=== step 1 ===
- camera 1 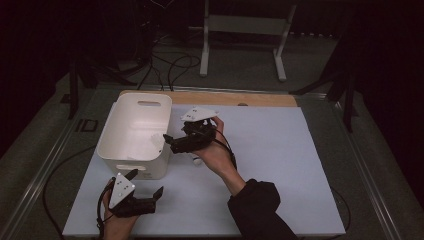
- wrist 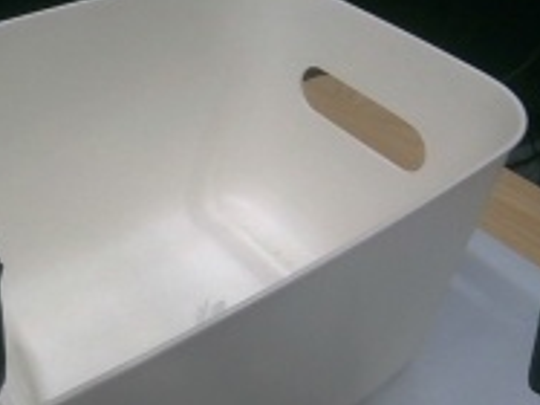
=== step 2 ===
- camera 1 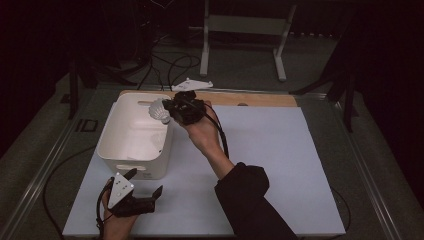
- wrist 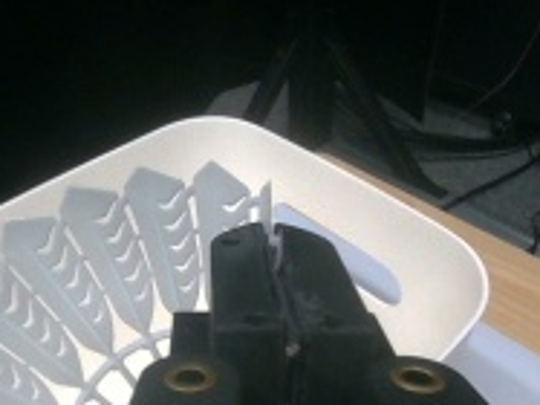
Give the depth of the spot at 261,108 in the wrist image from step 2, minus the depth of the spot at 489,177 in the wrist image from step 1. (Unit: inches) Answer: 48.2 inches
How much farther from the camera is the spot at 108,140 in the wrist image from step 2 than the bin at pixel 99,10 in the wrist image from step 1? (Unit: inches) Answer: 43.5 inches
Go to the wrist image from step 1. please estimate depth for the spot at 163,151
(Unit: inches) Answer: approximately 14.4 inches
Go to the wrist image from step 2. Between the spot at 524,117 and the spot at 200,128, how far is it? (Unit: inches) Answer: approximately 55.1 inches
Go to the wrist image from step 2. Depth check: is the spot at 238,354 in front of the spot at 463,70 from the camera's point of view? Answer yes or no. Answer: yes
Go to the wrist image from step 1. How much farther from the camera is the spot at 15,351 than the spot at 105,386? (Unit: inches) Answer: approximately 6.6 inches
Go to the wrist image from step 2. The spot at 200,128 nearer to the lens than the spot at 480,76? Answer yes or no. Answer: yes
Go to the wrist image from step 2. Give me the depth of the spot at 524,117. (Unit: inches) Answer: approximately 61.7 inches
